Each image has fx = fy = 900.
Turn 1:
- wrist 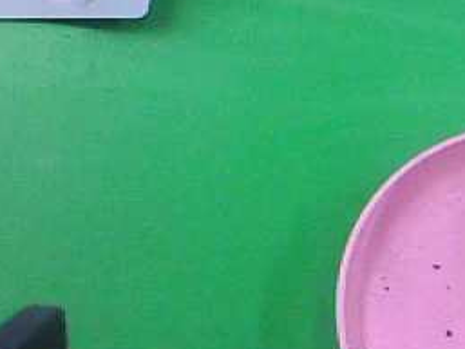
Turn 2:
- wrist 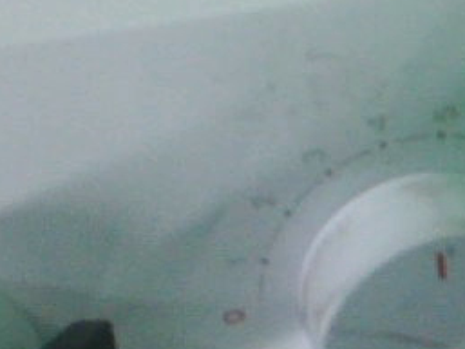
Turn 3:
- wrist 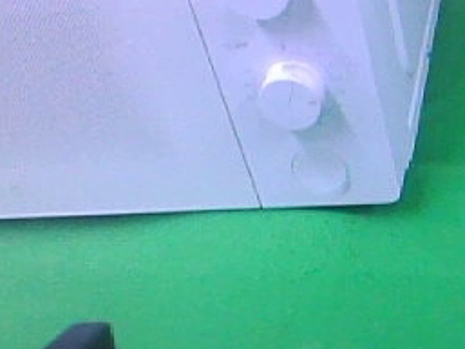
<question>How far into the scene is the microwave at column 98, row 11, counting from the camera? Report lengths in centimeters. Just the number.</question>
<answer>50.8</answer>
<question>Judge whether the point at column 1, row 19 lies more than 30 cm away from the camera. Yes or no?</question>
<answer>Yes</answer>
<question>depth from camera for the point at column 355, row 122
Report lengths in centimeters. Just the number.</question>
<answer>51.3</answer>
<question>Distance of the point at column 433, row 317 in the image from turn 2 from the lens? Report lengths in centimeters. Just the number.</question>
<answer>11.8</answer>
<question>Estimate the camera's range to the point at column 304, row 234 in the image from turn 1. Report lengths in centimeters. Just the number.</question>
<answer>43.9</answer>
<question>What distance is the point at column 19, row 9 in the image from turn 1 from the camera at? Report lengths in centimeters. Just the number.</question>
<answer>53.6</answer>
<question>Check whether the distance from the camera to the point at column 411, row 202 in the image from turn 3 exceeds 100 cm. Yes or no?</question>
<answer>No</answer>
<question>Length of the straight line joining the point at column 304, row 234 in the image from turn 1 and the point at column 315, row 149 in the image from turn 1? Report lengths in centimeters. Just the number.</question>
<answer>5.5</answer>
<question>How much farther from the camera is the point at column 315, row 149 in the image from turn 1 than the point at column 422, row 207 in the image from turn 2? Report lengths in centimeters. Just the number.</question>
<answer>35.4</answer>
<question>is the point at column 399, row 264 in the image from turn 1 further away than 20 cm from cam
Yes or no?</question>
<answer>Yes</answer>
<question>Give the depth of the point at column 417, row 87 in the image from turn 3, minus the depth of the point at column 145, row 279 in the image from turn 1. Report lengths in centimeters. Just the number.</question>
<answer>17.6</answer>
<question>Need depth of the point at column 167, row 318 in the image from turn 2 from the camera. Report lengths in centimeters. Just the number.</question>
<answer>13.4</answer>
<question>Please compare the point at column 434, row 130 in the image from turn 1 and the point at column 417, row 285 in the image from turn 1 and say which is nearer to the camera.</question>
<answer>point at column 417, row 285 in the image from turn 1</answer>
